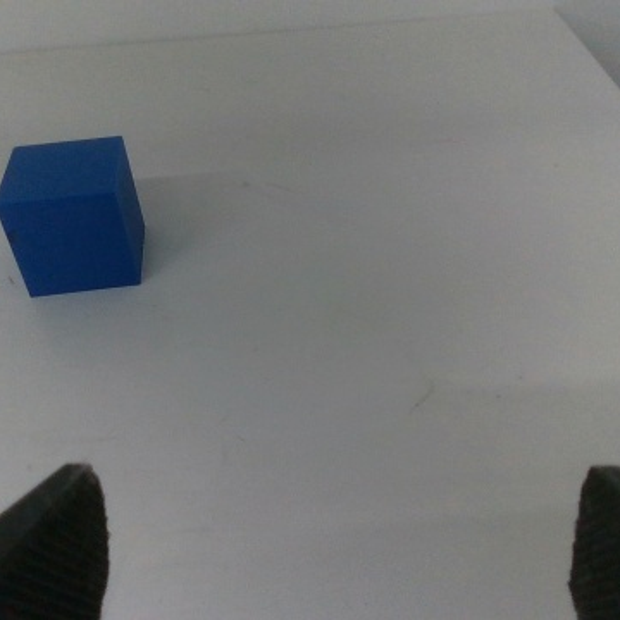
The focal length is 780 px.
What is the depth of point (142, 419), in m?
0.31
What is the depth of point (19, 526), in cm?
9.2
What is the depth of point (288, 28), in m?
0.60
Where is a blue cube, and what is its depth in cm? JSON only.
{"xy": [66, 200], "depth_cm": 33.6}
